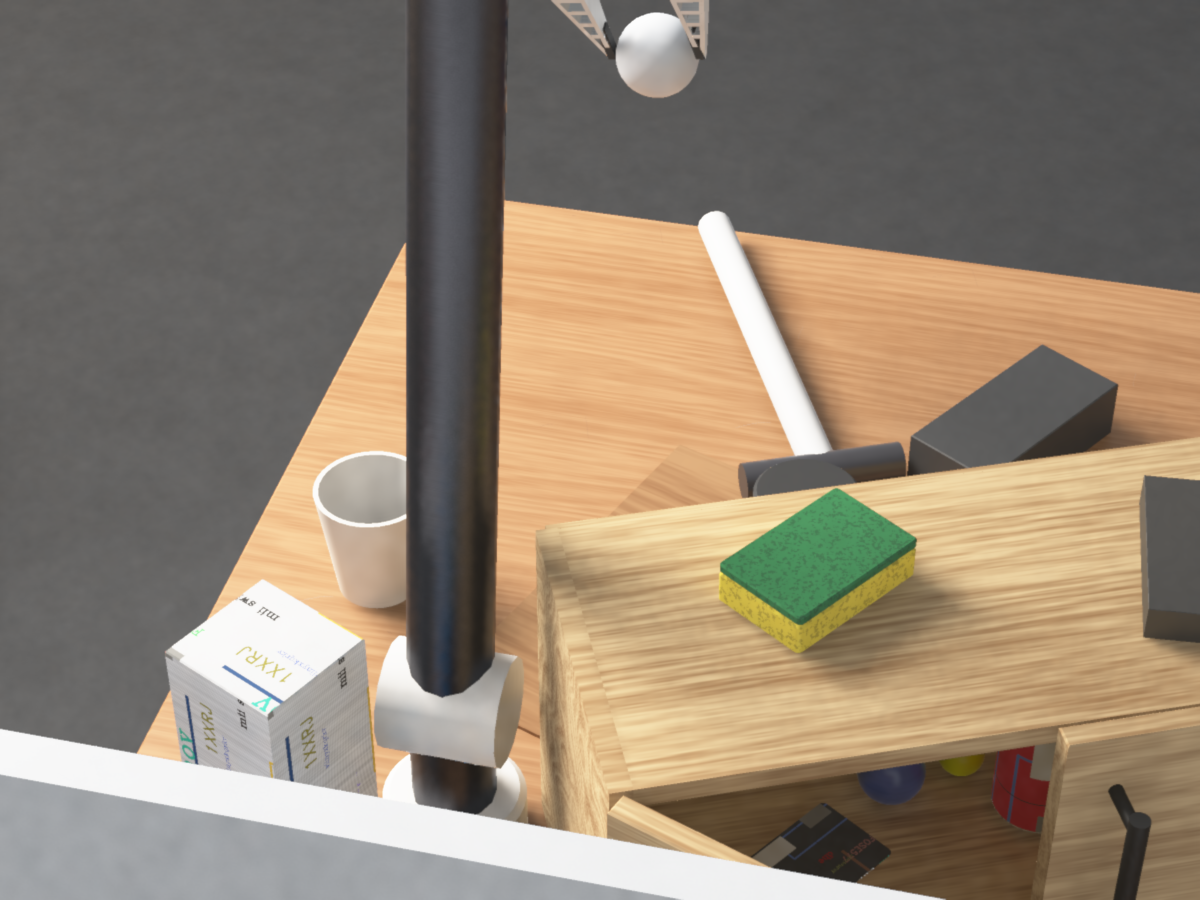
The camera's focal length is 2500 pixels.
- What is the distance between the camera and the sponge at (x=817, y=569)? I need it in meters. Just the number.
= 1.27
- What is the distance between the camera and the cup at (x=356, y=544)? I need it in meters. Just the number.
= 1.56
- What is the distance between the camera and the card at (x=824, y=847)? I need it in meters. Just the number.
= 1.43
